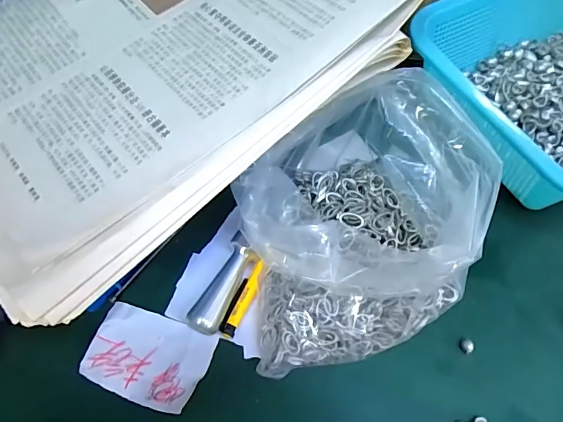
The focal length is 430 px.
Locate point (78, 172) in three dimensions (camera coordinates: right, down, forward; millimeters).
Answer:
(-104, -20, 218)

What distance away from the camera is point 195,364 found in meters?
0.275

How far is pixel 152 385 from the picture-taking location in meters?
0.266

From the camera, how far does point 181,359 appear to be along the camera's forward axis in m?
0.276

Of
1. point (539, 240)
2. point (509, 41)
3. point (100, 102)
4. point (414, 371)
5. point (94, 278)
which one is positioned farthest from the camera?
point (509, 41)

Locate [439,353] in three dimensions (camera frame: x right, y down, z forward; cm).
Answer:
(10.4, 9.3, 27.9)

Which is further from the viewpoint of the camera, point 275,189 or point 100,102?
point 275,189

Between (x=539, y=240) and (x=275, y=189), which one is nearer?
(x=275, y=189)

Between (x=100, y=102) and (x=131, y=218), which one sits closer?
(x=131, y=218)

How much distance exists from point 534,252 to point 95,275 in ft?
0.970

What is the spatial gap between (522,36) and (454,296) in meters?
0.272

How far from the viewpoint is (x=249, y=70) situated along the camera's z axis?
0.243 m

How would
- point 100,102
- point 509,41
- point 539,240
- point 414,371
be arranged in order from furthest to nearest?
point 509,41 > point 539,240 > point 414,371 > point 100,102

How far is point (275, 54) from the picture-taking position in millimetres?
245

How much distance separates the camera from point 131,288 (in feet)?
0.995

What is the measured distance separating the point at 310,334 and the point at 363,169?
0.121 meters

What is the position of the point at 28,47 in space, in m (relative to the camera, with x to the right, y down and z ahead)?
(-0.152, -0.098, 0.256)

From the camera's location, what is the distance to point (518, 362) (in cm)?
27.8

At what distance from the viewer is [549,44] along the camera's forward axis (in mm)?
403

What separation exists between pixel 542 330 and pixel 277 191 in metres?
0.203

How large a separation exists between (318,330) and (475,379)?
105 mm

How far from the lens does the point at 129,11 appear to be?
0.272 meters

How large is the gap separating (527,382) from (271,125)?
0.229 meters
